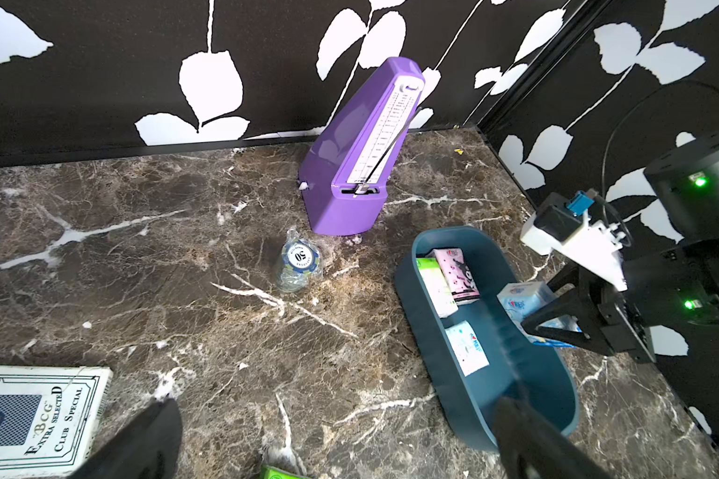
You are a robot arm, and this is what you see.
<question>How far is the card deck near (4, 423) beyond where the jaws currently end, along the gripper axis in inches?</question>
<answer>2.9 inches</answer>
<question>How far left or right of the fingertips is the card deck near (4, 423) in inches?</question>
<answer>9.0 inches to the left</answer>
